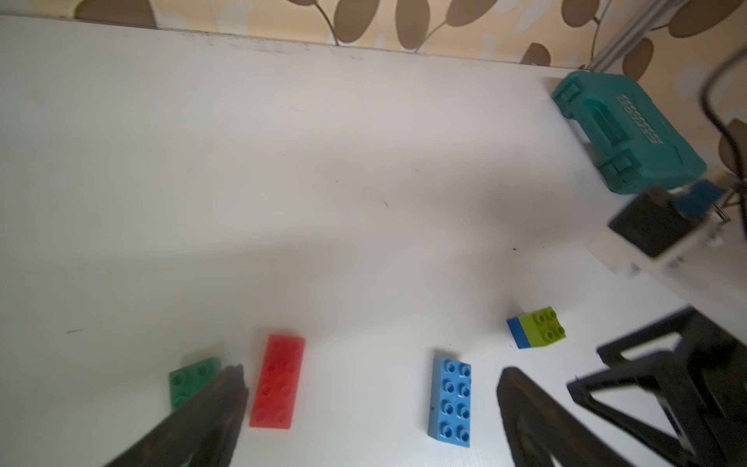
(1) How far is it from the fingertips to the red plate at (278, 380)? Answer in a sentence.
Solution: The red plate at (278, 380) is located 15.5 cm from the end effector's fingertips.
